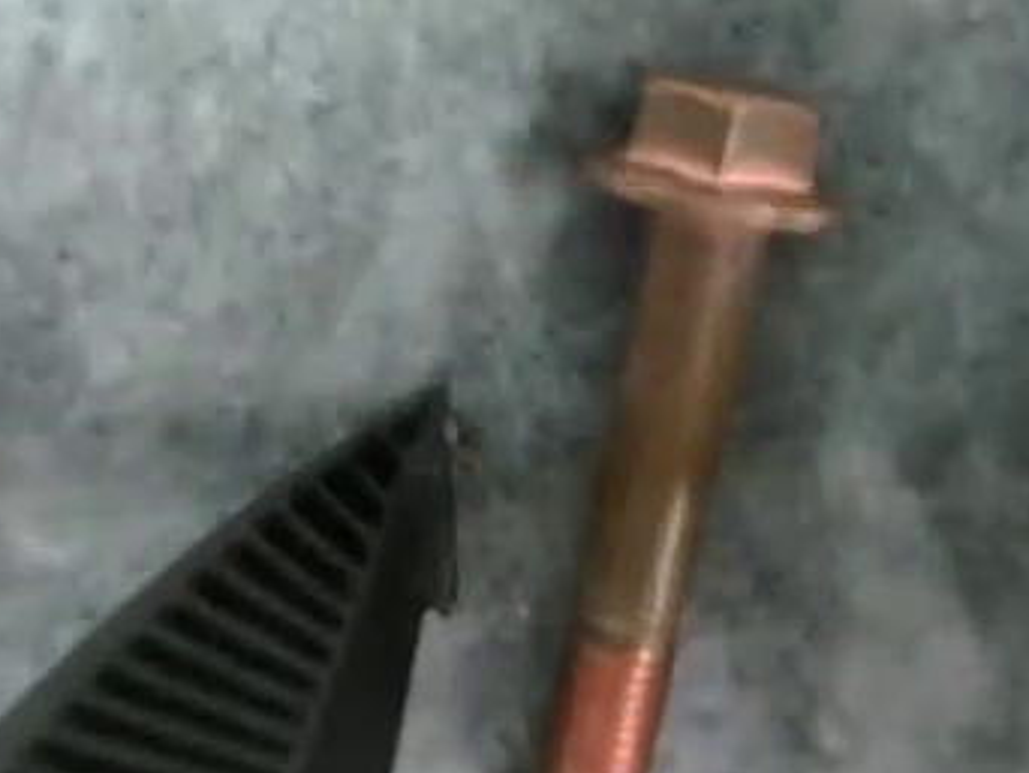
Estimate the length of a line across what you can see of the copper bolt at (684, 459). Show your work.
Real span: about 6.2 cm
Edge pixels: (655, 754), (721, 84)
Span in pixels = sqrt((721 - 655)^2 + (754 - 84)^2) = 673 px
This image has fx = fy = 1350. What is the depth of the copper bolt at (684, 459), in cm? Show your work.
Distance from the camera = focal length * real span / span in pixels = 1350 * 6.2 / 673 = 12.4 cm
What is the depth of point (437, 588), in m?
0.123
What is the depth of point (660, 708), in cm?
12.3
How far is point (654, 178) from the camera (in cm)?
11.2
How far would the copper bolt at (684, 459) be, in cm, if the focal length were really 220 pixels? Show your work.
Distance from the camera = focal length * real span / span in pixels = 220 * 6.2 / 673 = 2.0 cm
